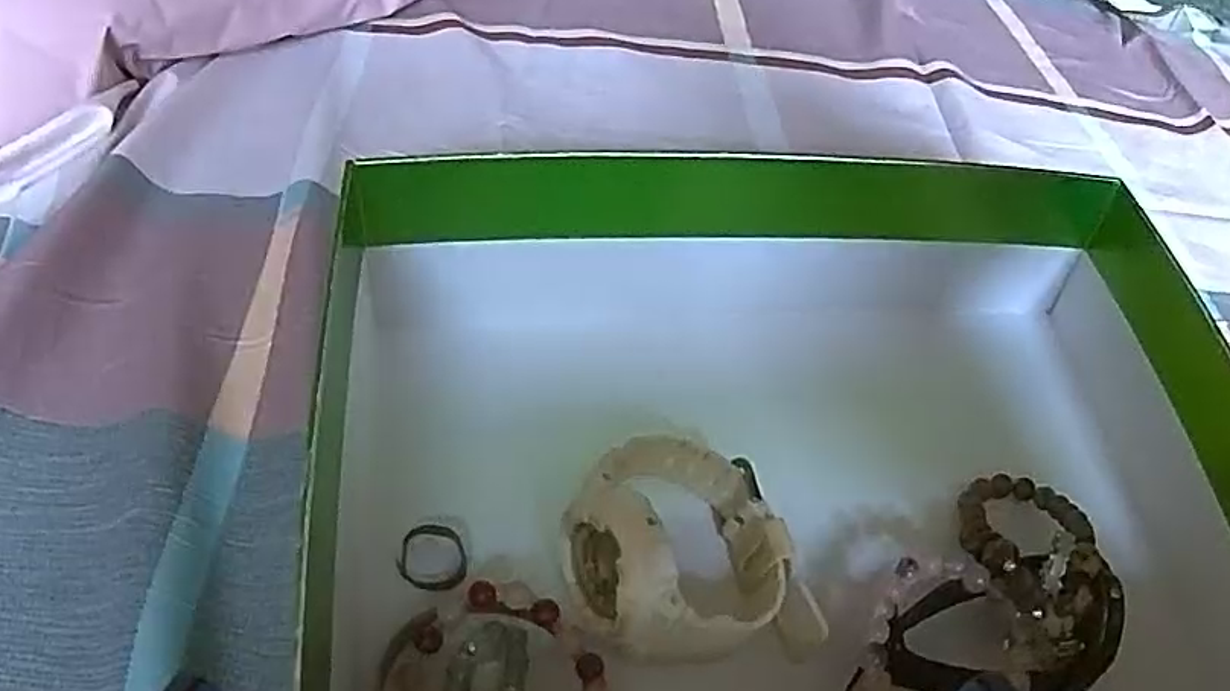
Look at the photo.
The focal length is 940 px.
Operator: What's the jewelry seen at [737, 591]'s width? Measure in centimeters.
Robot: 6.4 cm
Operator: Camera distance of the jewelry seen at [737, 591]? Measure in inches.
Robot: 10.5 in
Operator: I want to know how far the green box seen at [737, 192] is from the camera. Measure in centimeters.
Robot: 29.5 cm
